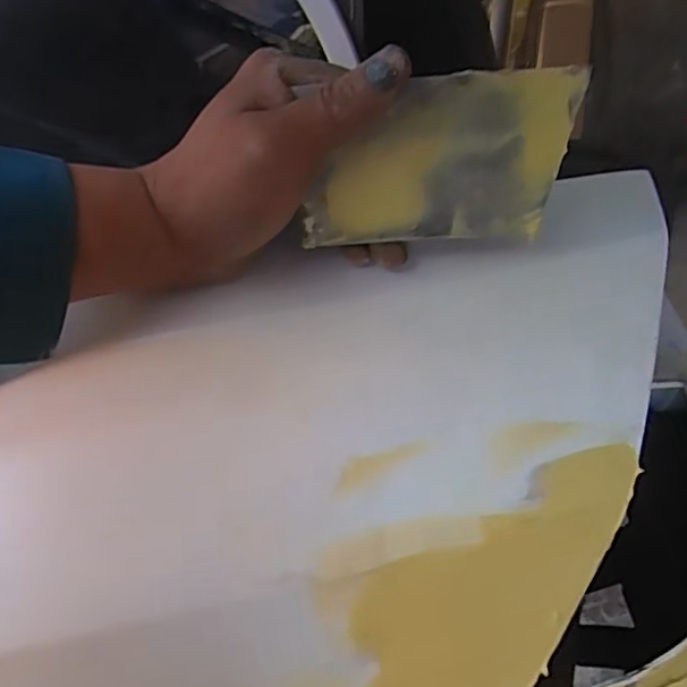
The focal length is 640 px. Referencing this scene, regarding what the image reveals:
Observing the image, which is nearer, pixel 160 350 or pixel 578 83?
pixel 578 83

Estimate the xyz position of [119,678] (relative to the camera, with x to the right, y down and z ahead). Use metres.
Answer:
(-0.115, 0.173, 0.329)

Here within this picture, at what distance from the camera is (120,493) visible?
0.325 metres

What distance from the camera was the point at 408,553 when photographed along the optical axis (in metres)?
0.318

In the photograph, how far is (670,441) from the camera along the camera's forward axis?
2.597 feet

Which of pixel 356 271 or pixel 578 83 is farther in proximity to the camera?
pixel 356 271

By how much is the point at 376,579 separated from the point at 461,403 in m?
0.099

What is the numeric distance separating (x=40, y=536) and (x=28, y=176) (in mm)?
182

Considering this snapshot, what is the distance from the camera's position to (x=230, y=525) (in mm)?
325

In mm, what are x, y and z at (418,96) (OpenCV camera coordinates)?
(33, -107, 278)

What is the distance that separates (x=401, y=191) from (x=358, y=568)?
0.611 ft

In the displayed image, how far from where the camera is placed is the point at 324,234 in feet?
1.026

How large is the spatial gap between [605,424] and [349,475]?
131mm

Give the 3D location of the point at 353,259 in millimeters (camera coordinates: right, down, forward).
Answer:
(5, -43, 322)

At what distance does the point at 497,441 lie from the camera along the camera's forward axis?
32.3 cm

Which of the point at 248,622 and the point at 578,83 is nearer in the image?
the point at 578,83

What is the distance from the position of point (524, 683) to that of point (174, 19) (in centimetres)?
59.3

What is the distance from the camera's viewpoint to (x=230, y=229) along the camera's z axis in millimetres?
282

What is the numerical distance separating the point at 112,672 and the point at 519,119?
337mm

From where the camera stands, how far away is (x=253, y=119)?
10.40 inches

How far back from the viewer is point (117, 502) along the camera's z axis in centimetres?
32.5
